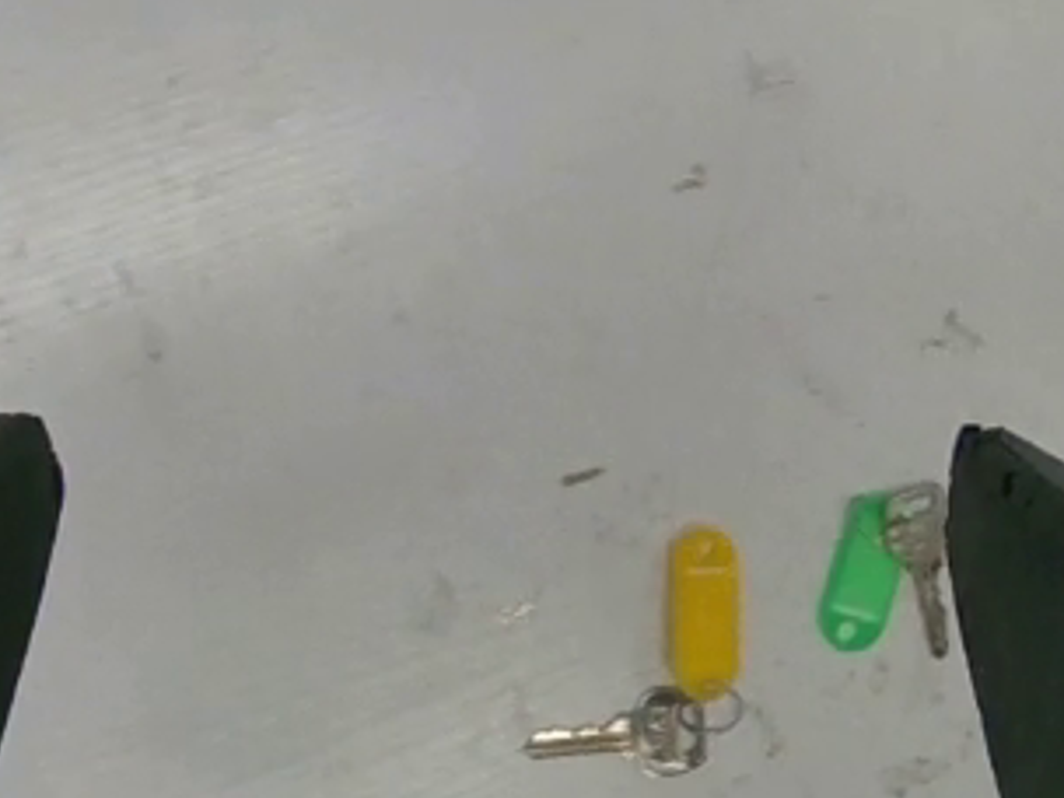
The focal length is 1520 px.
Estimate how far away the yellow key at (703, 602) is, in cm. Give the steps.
Physical size ≈ 5.0 cm
Edges: (703, 526), (703, 701)
Size in pixels = 701 - 526 = 175 px
Distance from the camera = focal length * physical size / size in pixels = 1520 * 5.0 / 175 = 43.4 cm
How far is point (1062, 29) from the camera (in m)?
0.478
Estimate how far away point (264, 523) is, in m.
0.417
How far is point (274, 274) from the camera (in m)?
0.419
